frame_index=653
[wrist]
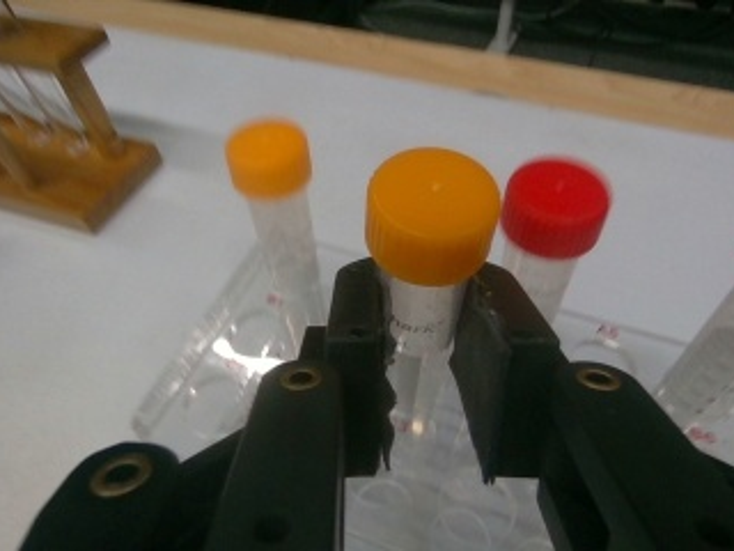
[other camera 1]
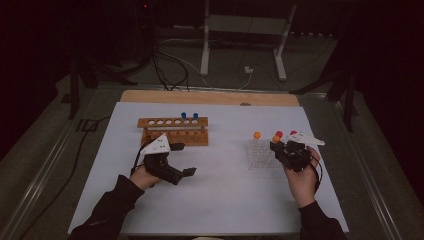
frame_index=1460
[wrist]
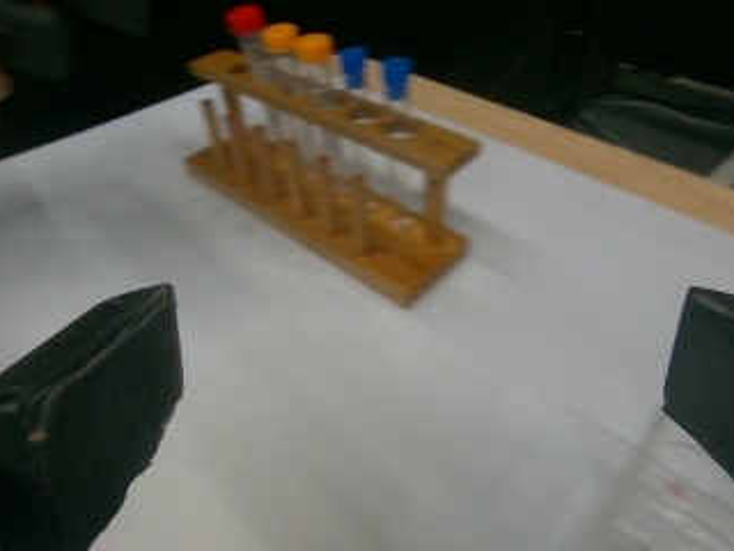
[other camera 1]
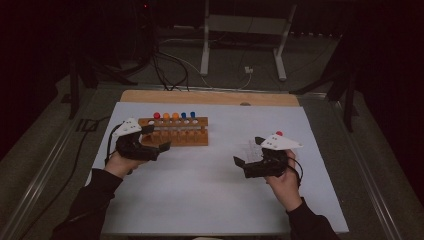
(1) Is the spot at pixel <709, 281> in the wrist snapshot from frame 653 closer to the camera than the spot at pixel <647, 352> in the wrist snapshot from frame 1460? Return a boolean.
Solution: True
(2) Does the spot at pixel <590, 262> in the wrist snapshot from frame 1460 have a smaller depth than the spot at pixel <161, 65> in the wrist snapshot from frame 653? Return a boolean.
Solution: True
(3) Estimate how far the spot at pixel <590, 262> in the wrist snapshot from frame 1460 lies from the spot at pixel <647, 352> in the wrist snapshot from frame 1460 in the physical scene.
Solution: 7.4 cm
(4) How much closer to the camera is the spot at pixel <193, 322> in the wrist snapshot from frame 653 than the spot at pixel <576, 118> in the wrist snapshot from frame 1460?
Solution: 149.8 cm
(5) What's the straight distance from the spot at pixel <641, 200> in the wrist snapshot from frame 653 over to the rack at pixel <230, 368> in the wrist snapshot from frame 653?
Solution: 23.7 cm
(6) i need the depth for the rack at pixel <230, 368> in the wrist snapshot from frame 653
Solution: 22.1 cm
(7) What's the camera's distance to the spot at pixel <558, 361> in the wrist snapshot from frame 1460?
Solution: 27.5 cm
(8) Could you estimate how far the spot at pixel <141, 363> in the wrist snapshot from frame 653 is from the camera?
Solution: 22.4 cm
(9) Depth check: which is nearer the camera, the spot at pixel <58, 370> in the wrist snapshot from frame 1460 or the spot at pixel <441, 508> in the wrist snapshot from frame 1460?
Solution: The spot at pixel <58, 370> in the wrist snapshot from frame 1460
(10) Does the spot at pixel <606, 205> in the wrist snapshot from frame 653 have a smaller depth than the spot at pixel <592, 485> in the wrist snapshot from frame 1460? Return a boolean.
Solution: True
